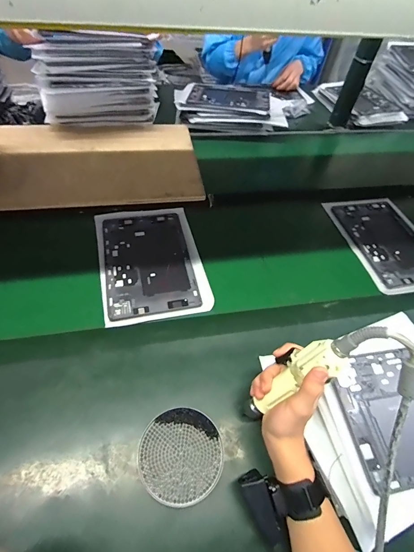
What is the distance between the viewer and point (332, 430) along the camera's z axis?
0.41 metres

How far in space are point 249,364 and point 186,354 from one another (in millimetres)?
105

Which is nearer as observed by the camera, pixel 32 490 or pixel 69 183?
pixel 32 490

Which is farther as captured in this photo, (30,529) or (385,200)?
(385,200)

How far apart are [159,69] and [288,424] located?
7.993ft

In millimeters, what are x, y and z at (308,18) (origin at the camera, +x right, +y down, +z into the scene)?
(72, -184, 215)

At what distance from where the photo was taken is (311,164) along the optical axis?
1092 mm

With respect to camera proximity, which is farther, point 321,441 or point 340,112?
point 340,112

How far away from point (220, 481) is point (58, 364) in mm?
290

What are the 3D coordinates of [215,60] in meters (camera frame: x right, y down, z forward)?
(0.035, -0.866, 1.210)

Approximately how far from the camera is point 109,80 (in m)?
0.79

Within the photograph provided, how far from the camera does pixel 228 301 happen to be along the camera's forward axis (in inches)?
21.99

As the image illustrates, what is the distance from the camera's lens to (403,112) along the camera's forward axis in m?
1.04

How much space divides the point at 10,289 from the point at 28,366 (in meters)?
0.20

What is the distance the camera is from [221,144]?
2.886 ft

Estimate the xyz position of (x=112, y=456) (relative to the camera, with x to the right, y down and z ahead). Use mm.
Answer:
(-127, 242, 404)

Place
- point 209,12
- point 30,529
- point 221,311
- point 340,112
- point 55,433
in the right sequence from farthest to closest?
point 340,112
point 221,311
point 55,433
point 30,529
point 209,12

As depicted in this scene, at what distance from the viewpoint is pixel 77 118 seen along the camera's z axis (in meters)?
0.82

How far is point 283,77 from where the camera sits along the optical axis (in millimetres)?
1146

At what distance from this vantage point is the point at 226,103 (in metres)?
0.93

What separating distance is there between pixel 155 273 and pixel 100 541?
395 millimetres

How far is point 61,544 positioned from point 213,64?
1.48 metres

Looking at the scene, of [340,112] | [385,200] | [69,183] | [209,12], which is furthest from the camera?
[340,112]
